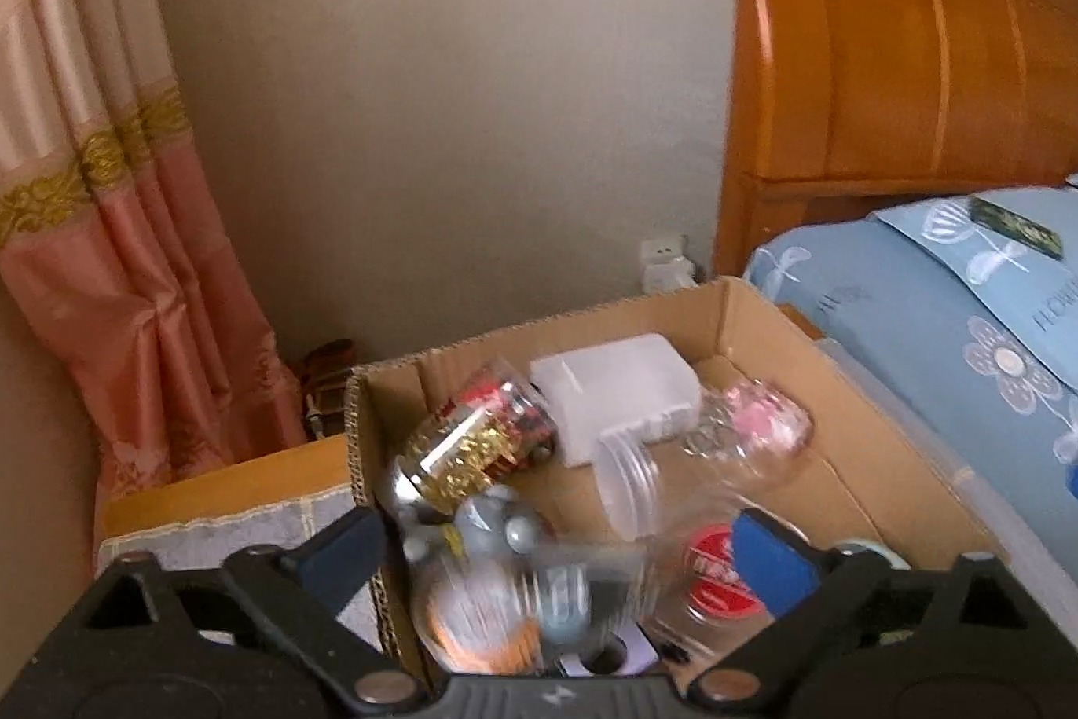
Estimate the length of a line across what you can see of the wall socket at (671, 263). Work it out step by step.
Actual span ≈ 9.1 cm
Edge pixels: (640, 267), (692, 262)
Span in the image = √((692 − 640)² + (267 − 262)²) = 52 px
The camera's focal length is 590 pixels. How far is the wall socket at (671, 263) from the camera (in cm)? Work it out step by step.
Distance = focal length × actual span / span in the image = 590 × 9.1 / 52 = 103.2 cm
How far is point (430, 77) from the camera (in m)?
0.698
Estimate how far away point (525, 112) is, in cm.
76.9
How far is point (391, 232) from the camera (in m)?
0.819
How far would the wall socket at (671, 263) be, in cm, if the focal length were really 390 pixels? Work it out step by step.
Distance = focal length × actual span / span in the image = 390 × 9.1 / 52 = 68.2 cm
